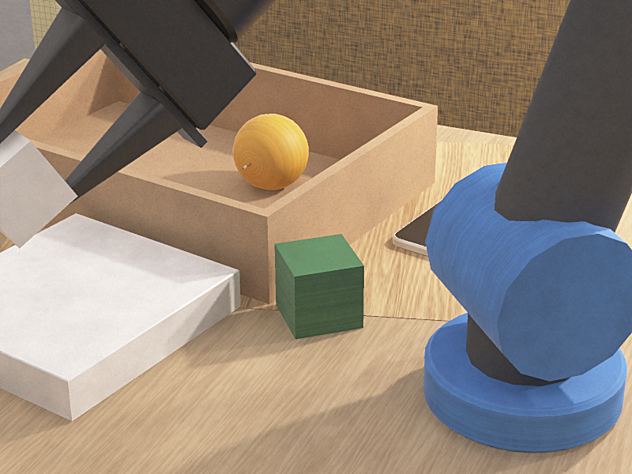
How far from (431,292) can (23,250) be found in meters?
0.319

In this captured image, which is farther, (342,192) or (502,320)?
(342,192)

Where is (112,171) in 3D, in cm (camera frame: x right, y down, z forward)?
(-11.3, -3.6, 73.8)

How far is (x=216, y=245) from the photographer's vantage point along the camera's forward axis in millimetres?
1026

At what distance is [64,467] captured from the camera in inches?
33.13

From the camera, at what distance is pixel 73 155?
3.561 ft

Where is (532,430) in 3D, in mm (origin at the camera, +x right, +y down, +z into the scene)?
(137, 122, 839)

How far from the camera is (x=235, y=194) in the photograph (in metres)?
1.184

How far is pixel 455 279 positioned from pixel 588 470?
0.146m

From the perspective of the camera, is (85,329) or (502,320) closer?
(502,320)

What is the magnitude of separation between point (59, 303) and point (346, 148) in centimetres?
37.8

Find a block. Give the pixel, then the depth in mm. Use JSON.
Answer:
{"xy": [319, 286], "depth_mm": 959}

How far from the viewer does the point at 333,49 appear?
5.343ft

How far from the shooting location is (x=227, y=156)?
125.8 centimetres

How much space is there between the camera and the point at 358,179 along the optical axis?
1087 millimetres

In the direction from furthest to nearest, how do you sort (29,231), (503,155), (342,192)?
1. (503,155)
2. (342,192)
3. (29,231)

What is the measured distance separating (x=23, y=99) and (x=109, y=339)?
0.842ft

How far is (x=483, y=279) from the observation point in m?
0.818
